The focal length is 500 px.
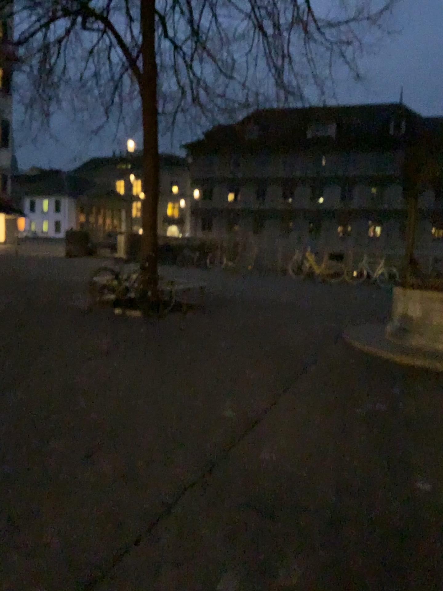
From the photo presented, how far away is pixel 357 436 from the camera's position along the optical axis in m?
3.44

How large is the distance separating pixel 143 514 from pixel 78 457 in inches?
27.2

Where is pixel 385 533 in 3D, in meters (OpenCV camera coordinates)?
(0.76, 1.13, 2.31)

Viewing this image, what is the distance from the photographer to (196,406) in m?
3.84

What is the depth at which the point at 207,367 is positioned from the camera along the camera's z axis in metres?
4.94

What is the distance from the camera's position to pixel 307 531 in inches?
89.1

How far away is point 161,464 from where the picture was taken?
2824 millimetres

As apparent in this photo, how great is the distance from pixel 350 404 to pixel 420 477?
1.27 meters

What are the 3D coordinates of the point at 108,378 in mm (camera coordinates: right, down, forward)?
(-972, 776, 4301)

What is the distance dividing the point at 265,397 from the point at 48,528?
2.34 meters

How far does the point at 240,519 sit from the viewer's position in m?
2.33

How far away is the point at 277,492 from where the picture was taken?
2602mm

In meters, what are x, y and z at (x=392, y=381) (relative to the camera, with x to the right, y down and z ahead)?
(1.72, 0.92, 4.96)

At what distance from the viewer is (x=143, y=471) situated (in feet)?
8.94

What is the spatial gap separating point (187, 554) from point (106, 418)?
5.06 feet

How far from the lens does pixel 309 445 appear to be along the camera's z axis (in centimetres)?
323
